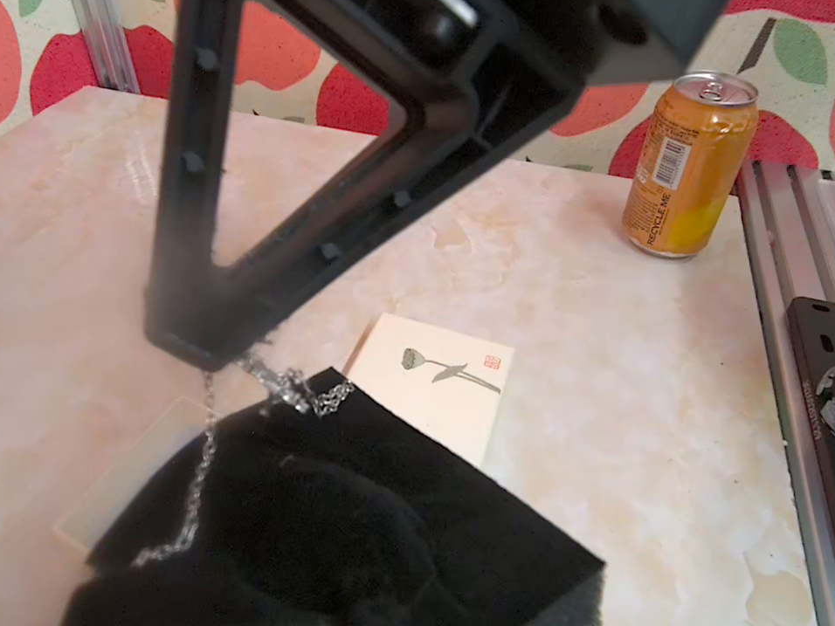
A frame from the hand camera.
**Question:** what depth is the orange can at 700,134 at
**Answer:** Around 0.388 m.

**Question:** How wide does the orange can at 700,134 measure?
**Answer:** Around 0.064 m.

